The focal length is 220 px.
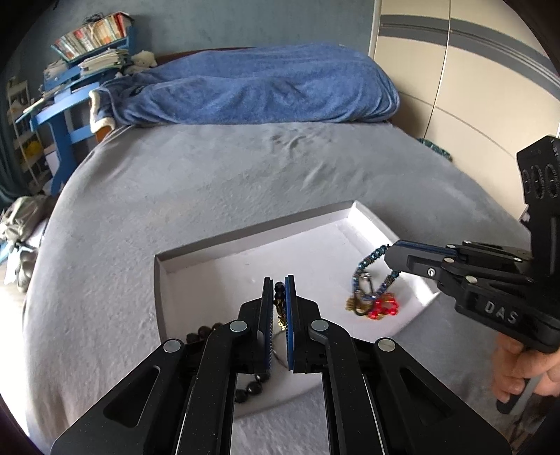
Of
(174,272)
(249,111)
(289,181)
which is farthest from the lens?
(249,111)

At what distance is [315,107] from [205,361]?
3.021ft

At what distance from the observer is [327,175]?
1.462ft

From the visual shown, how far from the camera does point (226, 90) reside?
69.6cm

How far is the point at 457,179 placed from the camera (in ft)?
1.724

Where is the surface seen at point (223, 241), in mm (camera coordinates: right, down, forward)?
(-68, 12, 252)

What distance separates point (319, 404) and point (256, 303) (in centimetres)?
14.3

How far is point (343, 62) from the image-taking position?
2.458 feet

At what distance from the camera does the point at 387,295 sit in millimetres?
213

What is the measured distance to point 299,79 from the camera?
774mm

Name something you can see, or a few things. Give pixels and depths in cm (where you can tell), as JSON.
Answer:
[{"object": "blue bead bracelet", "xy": [364, 277]}, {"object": "gray bed", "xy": [209, 175], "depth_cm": 41.4}, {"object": "shallow gray tray", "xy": [245, 241], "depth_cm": 26.7}, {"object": "blue blanket", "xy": [252, 87], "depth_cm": 70.2}]

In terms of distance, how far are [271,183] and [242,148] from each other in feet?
0.586

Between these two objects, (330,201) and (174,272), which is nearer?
(174,272)

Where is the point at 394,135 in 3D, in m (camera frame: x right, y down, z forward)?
(0.489, -0.410, 0.766)

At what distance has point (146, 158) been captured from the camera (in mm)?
472

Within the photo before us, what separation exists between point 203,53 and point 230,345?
1.205 meters

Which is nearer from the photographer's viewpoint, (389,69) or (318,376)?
(318,376)

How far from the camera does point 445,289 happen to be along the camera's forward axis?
9.1cm
